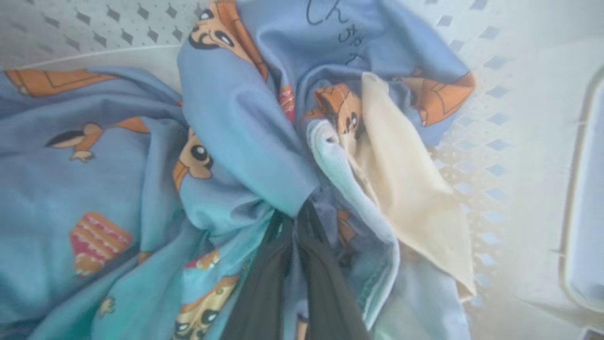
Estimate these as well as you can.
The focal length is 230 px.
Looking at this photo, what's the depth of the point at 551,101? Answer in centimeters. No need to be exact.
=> 9 cm
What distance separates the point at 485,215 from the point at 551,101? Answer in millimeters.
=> 59 mm
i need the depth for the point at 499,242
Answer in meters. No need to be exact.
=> 0.12 m
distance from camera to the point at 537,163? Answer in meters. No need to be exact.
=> 0.10 m
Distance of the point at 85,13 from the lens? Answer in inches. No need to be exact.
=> 4 in
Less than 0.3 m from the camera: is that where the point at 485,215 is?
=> yes
